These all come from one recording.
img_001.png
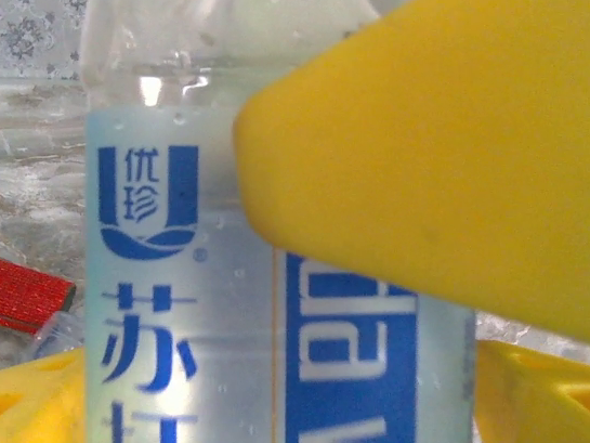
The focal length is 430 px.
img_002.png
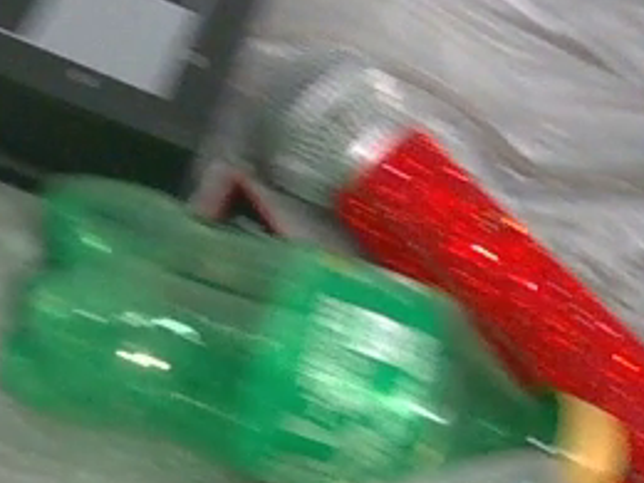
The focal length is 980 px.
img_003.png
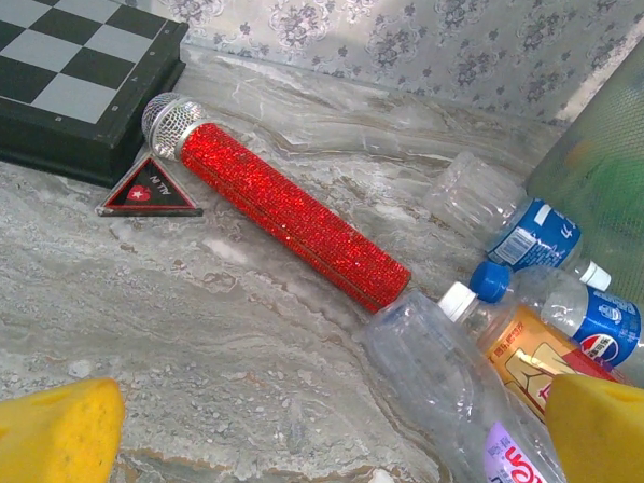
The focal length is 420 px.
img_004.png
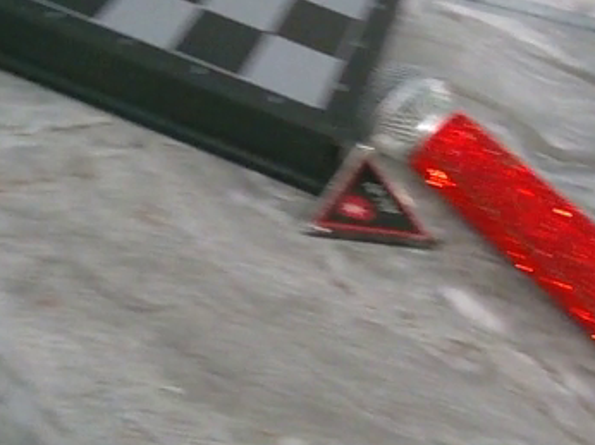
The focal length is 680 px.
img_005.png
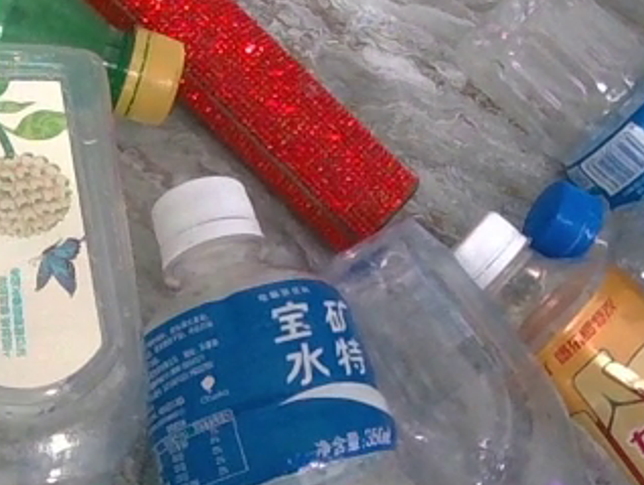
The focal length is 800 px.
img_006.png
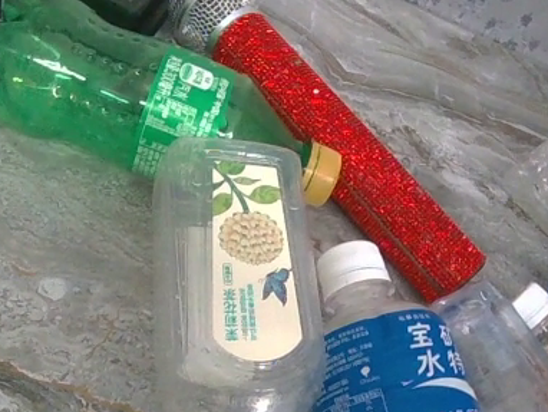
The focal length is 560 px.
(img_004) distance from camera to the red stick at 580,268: 31.0 cm
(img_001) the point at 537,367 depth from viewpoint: 7.6 cm
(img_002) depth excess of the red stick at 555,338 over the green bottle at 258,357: 6.3 cm
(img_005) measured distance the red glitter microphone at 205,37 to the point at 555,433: 16.7 cm
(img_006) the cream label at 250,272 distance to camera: 19.8 cm
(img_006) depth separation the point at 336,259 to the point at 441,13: 29.6 cm
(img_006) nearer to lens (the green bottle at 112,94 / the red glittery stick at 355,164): The green bottle
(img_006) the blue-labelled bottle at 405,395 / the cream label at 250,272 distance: 7.0 cm
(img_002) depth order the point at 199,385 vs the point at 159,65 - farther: The point at 159,65
